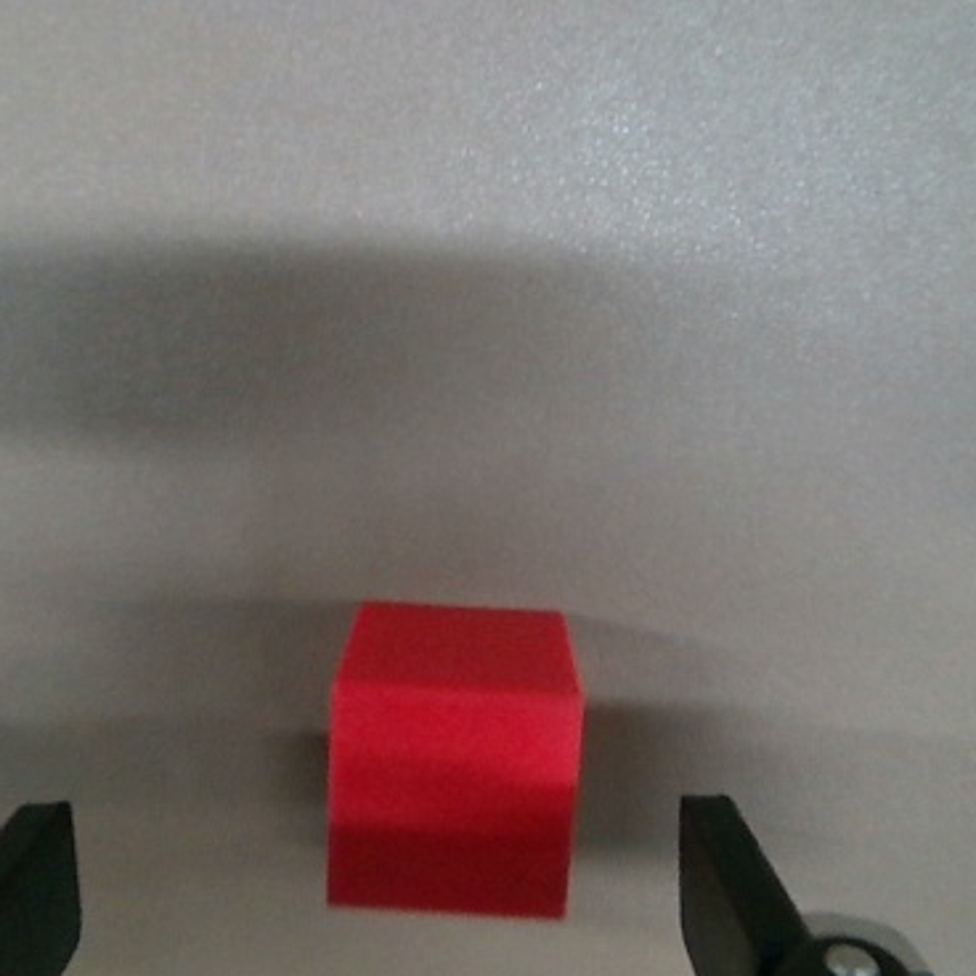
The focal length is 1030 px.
**Question:** If you want to line up with the red cube seen at (x=454, y=743), is it a left or a right move? Use a full sentence.
**Answer:** The lateral correction needed for the red cube seen at (x=454, y=743) is to the right.

**Question:** Up or down, and how much, to bring the fingers in line with the red cube seen at (x=454, y=743) in the wrist camera picture, in centimetres? Use a full sentence.
**Answer:** The up/down offset of the red cube seen at (x=454, y=743) from the tool axis, in the gripper's own frame, is 2.1 centimeters up.

**Question:** What's the camera depth reading for the red cube seen at (x=454, y=743), in centimetres? Use a full sentence.
**Answer:** The image puts the red cube seen at (x=454, y=743) at a depth of 14.0 centimeters.

